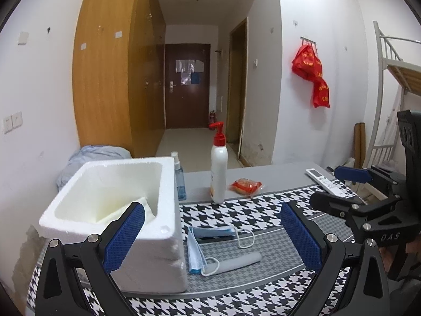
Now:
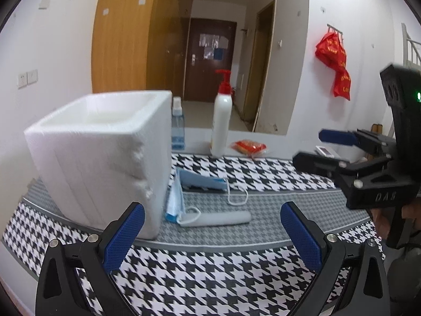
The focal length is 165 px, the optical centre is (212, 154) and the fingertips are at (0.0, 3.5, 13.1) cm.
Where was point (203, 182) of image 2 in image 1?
[214, 233]
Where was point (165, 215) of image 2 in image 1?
[189, 270]
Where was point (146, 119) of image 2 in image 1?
[172, 216]
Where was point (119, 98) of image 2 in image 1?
[123, 168]
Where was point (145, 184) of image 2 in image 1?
[180, 261]
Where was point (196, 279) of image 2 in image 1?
[229, 315]
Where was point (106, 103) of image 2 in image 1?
[109, 172]
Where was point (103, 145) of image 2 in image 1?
[145, 247]
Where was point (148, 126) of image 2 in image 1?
[175, 219]
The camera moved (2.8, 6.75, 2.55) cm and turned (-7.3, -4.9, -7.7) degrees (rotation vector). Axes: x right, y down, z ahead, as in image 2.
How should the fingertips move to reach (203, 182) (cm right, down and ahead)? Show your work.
Same point in image 1: (214, 233)
Lens distortion: too large to triangulate
Estimated depth ≈ 28.7 cm
Right of the camera = (x - centre x) · depth / focal length = (203 - 212) · 28.7 / 165 = -1.6 cm
Down from the camera = (y - centre y) · depth / focal length = (182 - 154) · 28.7 / 165 = 4.9 cm
Offset = (right, down, depth) - fingertips = (-1.6, 4.9, 28.7) - (0.0, 3.5, 13.1) = (-1.6, 1.4, 15.6) cm
Between the fingers? no
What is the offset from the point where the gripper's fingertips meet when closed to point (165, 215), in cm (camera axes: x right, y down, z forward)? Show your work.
Same point in image 1: (189, 270)
Lens distortion: too large to triangulate
Estimated depth ≈ 22.2 cm
Right of the camera ≈ -6.8 cm
Down from the camera ≈ 8.9 cm
Offset = (right, down, depth) - fingertips = (-6.8, 8.9, 22.2) - (0.0, 3.5, 13.1) = (-6.8, 5.4, 9.1) cm
Between the fingers? no
